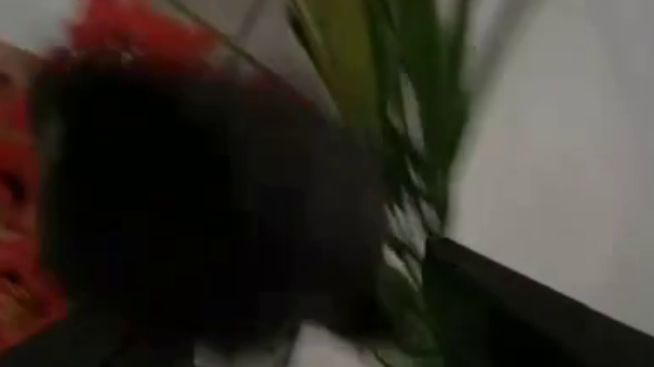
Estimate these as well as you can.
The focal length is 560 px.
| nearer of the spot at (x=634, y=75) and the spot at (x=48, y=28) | spot at (x=634, y=75) |
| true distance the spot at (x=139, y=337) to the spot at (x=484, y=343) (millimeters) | 50 |
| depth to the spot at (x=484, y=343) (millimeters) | 87 |
